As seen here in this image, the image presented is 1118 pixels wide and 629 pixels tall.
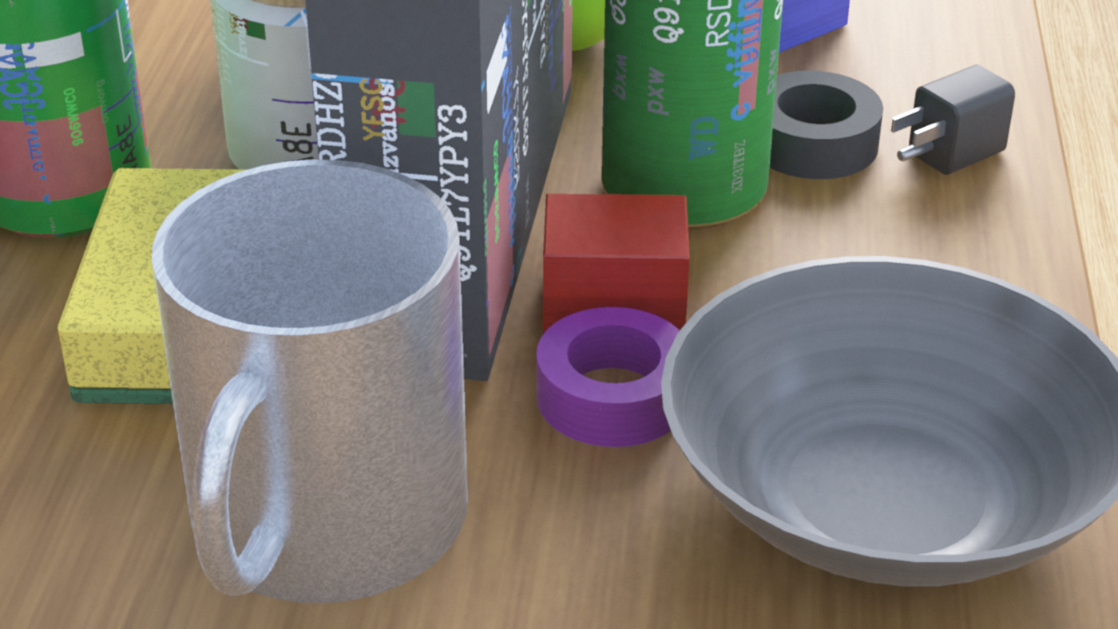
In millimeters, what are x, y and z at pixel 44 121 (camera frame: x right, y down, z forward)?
(-188, -70, 711)

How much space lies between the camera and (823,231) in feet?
2.474

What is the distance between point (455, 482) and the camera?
0.604 meters

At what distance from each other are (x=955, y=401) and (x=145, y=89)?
38.0 cm

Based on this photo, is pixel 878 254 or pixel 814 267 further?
pixel 878 254

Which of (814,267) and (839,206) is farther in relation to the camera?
(839,206)

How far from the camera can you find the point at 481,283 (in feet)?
2.144

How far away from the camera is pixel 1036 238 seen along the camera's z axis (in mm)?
751

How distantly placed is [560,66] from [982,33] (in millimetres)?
211

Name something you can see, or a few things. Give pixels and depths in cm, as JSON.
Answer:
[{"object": "block", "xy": [616, 255], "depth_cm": 67.8}]

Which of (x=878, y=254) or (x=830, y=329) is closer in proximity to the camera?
(x=830, y=329)

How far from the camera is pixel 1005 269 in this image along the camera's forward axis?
0.734 m

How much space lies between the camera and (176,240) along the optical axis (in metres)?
0.578

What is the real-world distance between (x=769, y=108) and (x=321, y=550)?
264 millimetres

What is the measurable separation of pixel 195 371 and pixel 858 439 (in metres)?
0.226

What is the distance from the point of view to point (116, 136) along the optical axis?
2.401ft

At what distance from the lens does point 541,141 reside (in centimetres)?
75.5

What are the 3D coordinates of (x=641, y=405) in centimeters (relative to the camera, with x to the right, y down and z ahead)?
(2.7, 3.0, 64.3)
